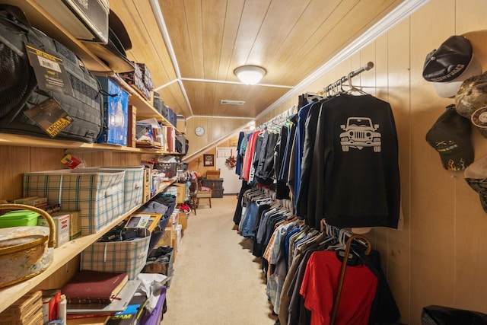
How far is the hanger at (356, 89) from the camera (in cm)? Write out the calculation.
Edges: (349, 73), (364, 94)
Actual span ≈ 17.2 cm
Apparent span = √((364 − 349)² + (94 − 73)²) = 26 px
Focal length ≈ 210 px
Depth = focal length × actual span / apparent span = 210 × 17.2 / 26 = 138.9 cm
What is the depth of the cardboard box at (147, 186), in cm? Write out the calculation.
Edges: (147, 165), (146, 202)
Actual span ≈ 27.6 cm
Apparent span = √((147 − 146)² + (202 − 165)²) = 37 px
Depth = focal length × actual span / apparent span = 210 × 27.6 / 37 = 156.6 cm
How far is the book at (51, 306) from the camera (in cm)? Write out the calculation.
Edges: (51, 289), (51, 320)
Actual span ≈ 11.1 cm
Apparent span = 320 − 289 = 31 px
Depth = focal length × actual span / apparent span = 210 × 11.1 / 31 = 75.2 cm
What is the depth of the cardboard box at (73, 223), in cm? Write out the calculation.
Edges: (51, 213), (80, 213)
Actual span ≈ 11.6 cm
Apparent span = 80 − 51 = 29 px
Depth = focal length × actual span / apparent span = 210 × 11.6 / 29 = 84.0 cm
